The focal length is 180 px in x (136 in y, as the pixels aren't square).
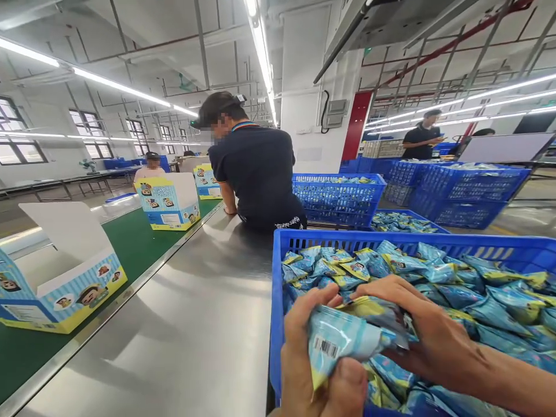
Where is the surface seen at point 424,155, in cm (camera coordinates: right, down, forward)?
(197.8, -98.9, 322.1)

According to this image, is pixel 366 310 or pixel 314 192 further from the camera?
pixel 314 192

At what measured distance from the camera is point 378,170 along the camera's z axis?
11.469 ft

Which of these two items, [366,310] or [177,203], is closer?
[366,310]

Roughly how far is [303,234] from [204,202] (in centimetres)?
112.8

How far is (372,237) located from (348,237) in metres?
0.06

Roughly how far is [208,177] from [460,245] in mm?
1275

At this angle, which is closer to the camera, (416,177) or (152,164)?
(152,164)

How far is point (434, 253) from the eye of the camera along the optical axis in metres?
0.62

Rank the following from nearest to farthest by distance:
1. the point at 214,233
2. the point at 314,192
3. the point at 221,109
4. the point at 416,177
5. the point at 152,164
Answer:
the point at 221,109
the point at 214,233
the point at 314,192
the point at 152,164
the point at 416,177

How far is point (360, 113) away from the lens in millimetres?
2238

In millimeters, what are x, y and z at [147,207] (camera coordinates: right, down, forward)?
(-643, -6, 769)

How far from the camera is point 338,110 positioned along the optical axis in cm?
208.9

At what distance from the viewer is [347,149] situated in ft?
8.05

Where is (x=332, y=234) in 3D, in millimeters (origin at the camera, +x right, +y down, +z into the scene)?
(156, 106, 619)

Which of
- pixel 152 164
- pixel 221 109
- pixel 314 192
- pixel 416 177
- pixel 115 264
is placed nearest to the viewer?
pixel 115 264

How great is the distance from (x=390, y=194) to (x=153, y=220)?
3388 mm

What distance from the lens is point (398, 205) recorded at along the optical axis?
309.9 cm

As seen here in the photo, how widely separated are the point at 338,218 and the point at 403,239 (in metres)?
0.78

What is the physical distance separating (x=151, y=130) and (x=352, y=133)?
21.324 ft

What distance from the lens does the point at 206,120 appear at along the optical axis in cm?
72.4

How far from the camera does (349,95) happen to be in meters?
2.06

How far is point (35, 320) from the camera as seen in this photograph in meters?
0.29
